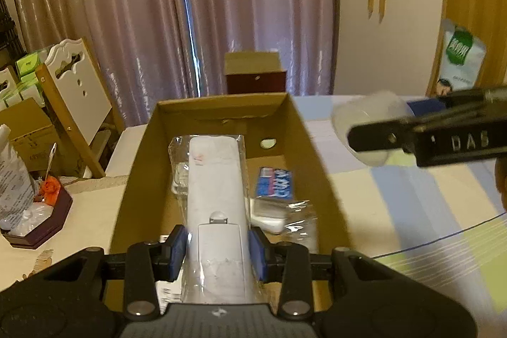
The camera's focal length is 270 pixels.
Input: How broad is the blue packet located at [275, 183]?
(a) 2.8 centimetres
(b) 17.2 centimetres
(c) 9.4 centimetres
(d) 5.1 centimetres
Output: (d)
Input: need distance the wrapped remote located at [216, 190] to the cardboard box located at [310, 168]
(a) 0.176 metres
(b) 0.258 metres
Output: (a)
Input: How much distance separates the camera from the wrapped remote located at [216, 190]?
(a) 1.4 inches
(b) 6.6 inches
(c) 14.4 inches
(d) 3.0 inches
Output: (b)
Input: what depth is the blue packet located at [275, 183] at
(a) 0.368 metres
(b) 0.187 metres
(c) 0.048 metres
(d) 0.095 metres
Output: (a)
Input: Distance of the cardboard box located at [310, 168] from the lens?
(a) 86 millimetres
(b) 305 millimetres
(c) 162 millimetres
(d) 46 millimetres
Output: (b)
